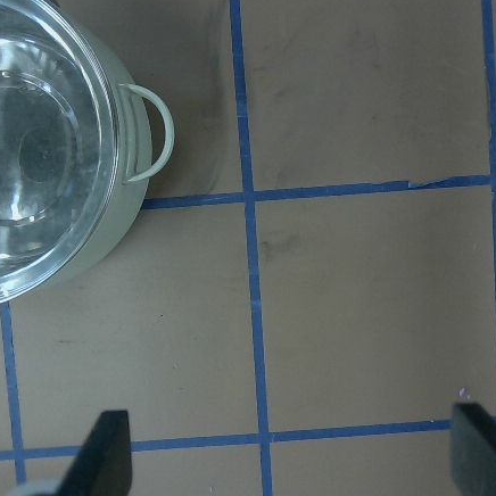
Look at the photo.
How far back from the lens is the lid (cm)?
Answer:
45.1
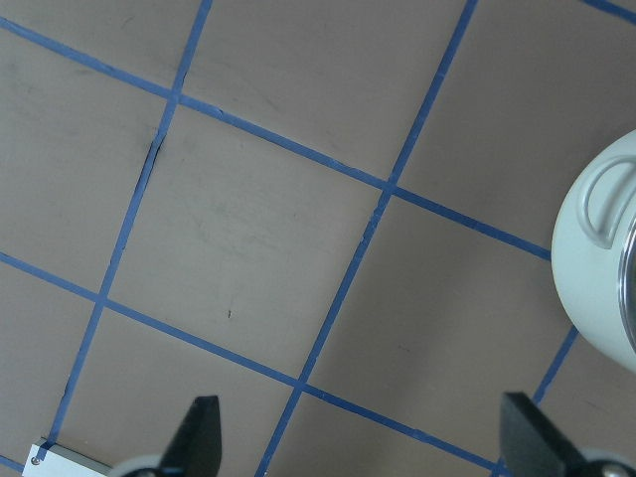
How far back from the lens is the pot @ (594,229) (cm)?
Answer:
37.2
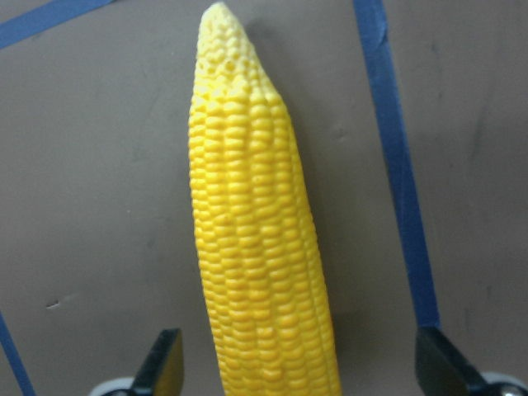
How far back from the lens is the corn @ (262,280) (cm)?
Answer:
13.1
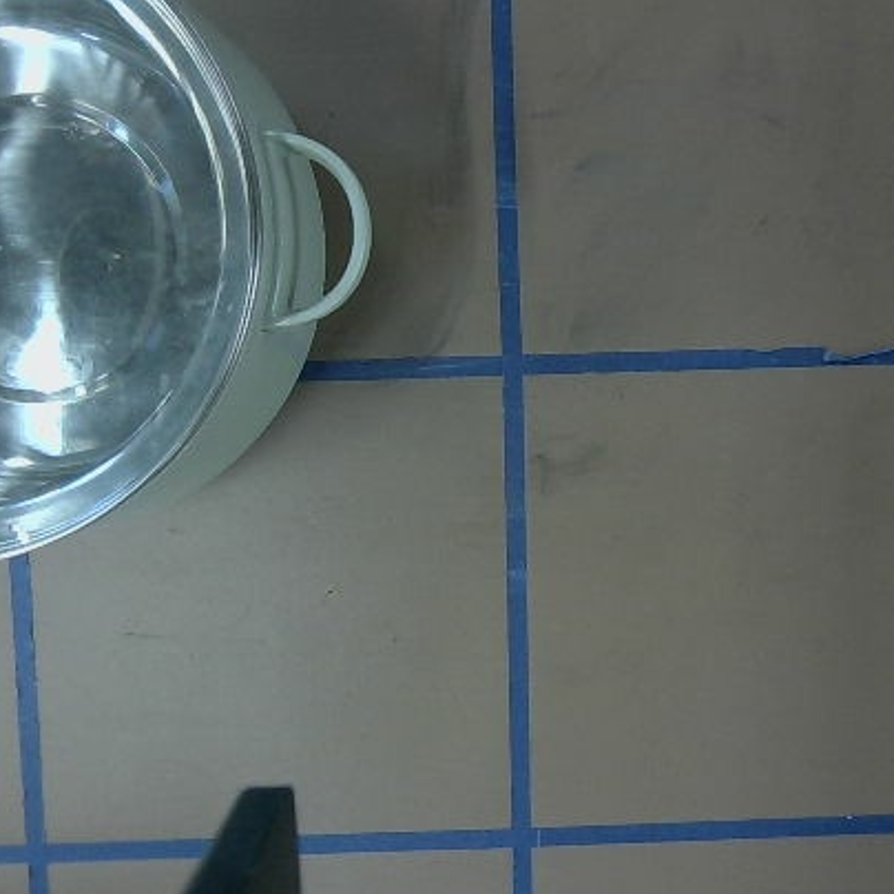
How far back from the lens is the lid @ (36,255) (cm)?
Answer:
44.3
